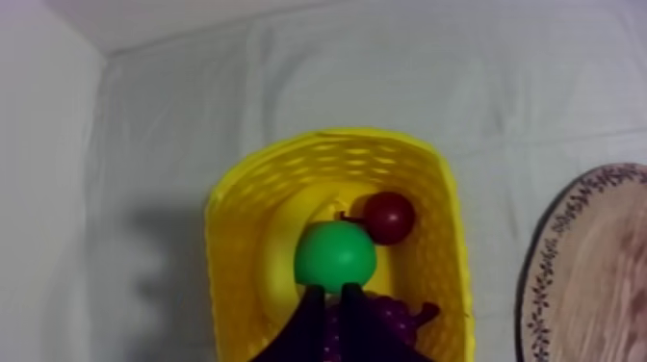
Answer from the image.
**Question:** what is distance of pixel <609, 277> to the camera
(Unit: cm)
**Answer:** Around 31.6cm.

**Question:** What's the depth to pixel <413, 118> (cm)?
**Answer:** Around 39.2cm.

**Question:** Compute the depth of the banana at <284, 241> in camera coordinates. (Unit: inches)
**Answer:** Around 12.9in.

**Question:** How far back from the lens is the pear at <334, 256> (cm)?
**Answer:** Around 30.7cm.

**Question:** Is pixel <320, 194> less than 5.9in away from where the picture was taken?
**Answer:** Nope.

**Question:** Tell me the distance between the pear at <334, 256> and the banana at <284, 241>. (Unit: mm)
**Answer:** Around 49mm.

